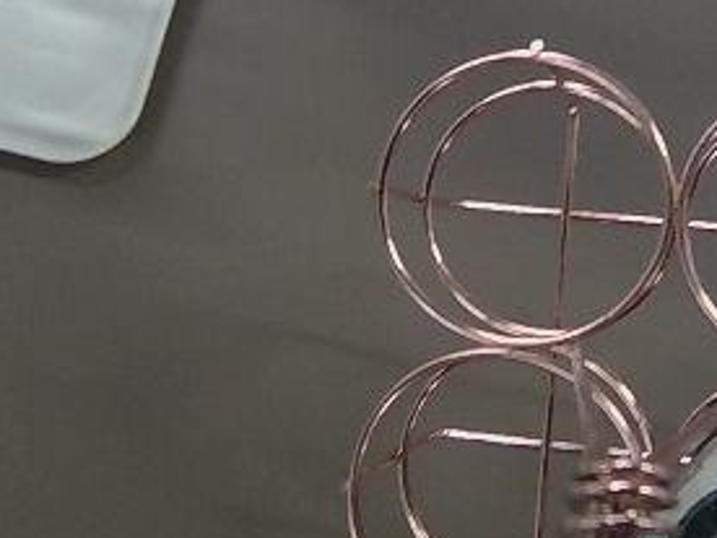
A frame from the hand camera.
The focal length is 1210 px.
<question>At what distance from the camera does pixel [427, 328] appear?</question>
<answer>565 millimetres</answer>
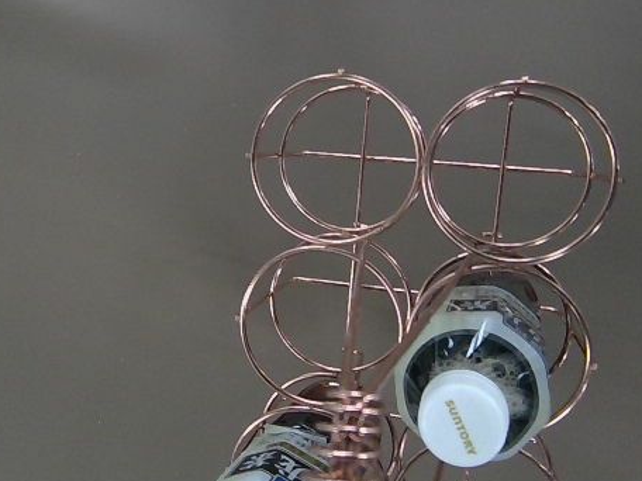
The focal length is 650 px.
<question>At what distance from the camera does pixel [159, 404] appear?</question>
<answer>543 millimetres</answer>
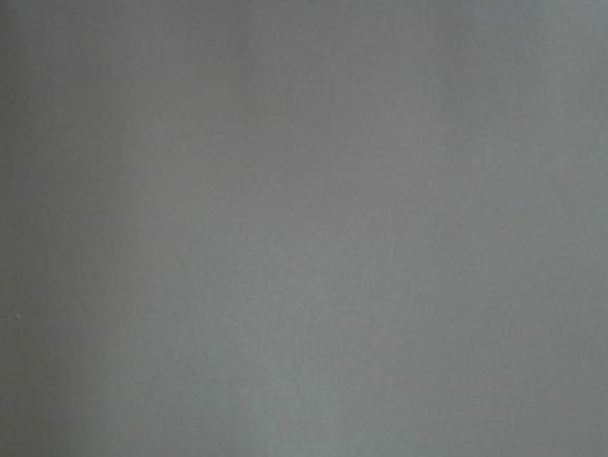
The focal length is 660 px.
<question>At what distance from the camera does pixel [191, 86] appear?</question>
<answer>334 millimetres</answer>
